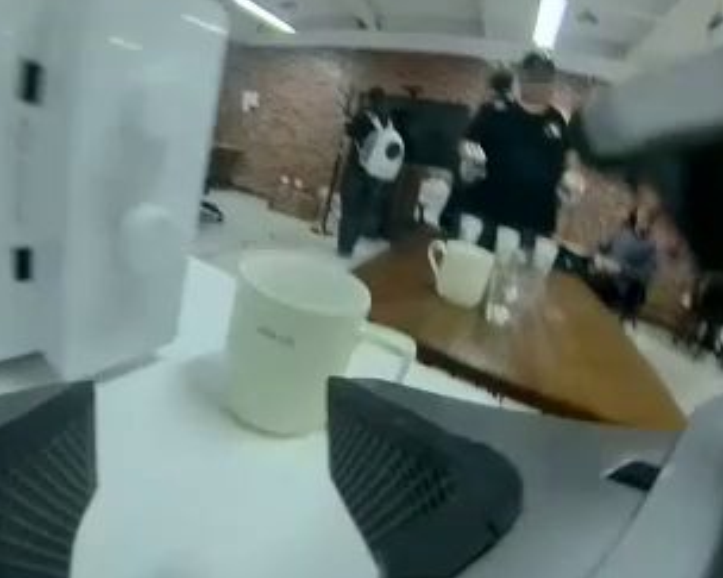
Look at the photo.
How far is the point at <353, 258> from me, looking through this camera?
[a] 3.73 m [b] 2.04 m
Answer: a
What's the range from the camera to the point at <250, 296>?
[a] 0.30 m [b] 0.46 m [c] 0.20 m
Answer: c
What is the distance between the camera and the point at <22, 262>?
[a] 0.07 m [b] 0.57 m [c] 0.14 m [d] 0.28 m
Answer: c
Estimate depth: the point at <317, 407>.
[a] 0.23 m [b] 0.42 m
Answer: a
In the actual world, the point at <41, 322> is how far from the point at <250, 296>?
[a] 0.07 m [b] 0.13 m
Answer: b
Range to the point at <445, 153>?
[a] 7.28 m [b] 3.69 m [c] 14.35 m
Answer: b
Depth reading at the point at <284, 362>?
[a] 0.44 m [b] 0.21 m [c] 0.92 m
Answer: b
